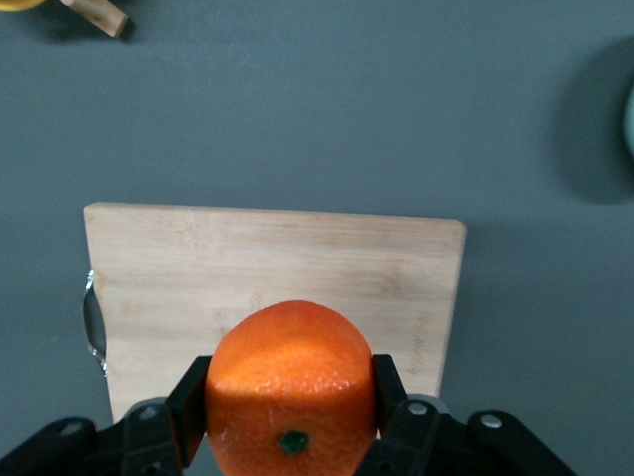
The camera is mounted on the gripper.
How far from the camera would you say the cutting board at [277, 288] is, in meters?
0.350
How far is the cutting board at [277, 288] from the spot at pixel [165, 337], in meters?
0.121
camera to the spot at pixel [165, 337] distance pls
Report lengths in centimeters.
36.8
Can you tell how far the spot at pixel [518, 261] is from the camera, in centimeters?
35.5
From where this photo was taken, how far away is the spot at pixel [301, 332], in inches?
5.3
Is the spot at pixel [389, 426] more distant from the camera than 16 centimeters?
no
